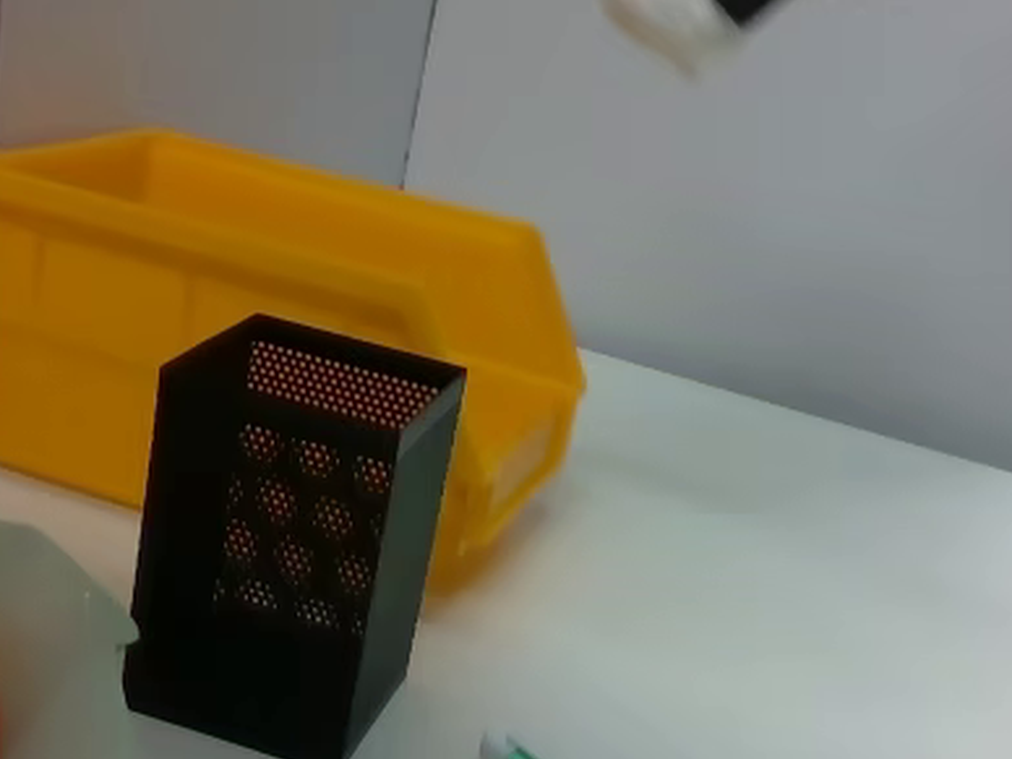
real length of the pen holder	13 centimeters.
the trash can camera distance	56 centimeters.
